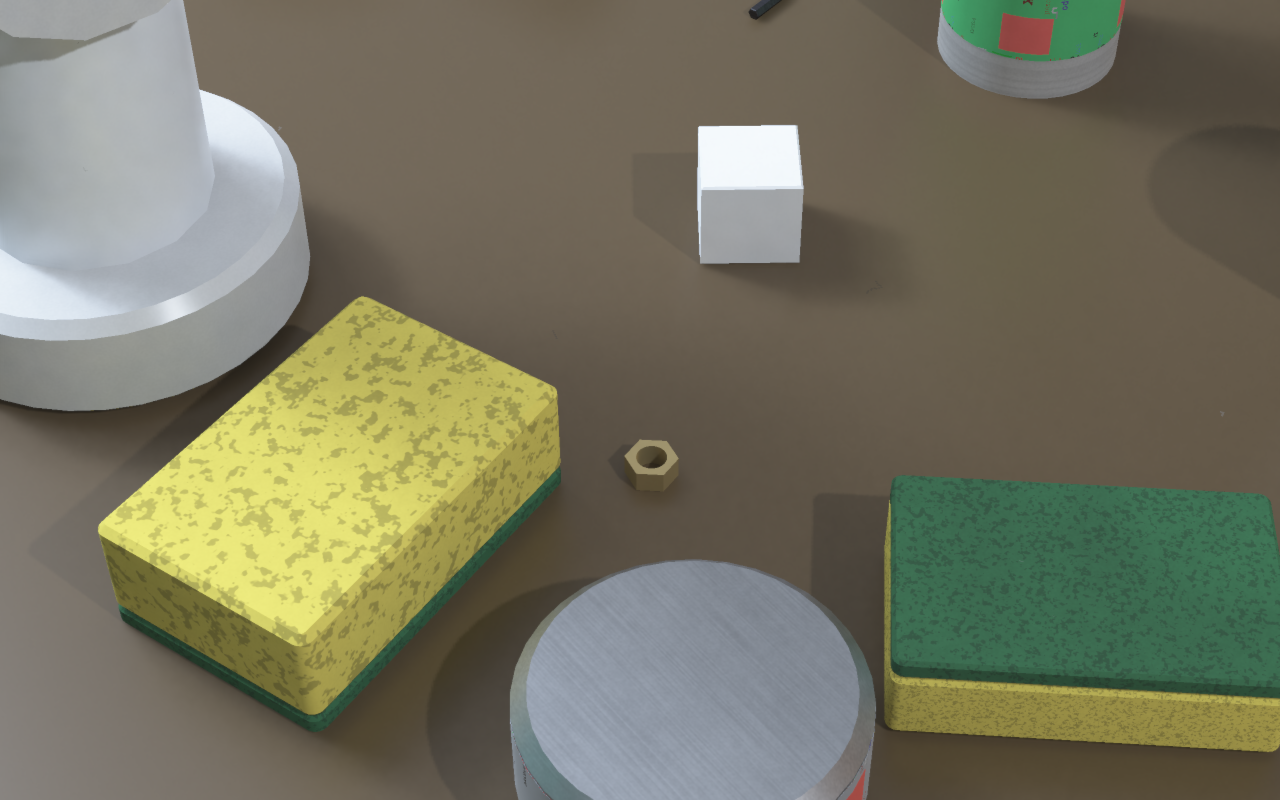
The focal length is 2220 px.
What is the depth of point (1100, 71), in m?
0.731
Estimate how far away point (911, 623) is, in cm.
53.6
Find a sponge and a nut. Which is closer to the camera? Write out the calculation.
Sponge: pixel (1082, 613), depth ≈ 53.8 cm
Nut: pixel (651, 455), depth ≈ 61.0 cm
Depths: 53.8 < 61.0
Answer: sponge
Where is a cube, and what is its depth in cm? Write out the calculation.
Position in the image: (749, 194)
Edge pixels: (749, 126), (751, 262)
Apparent span = √((751 - 749)² + (262 - 126)²) = 136 px
Physical span ≈ 4.1 cm
Distance = focal length · physical span / apparent span = 2220 · 4.1 / 136 = 66.9 cm
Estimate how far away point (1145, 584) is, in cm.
54.4
